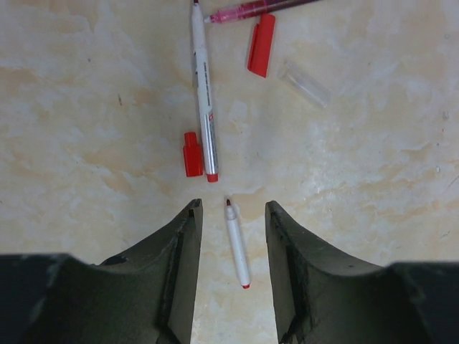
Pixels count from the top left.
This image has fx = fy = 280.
how much further does the gripper need to advance to be level with the red cap near (263, 31)
(A) 6 cm
(B) 12 cm
B
gripper to the red cap near (263, 31): go left or go right?
(A) left
(B) right
B
What depth does the camera see the pen near (230, 214) at?
(A) 24 cm
(B) 11 cm
A
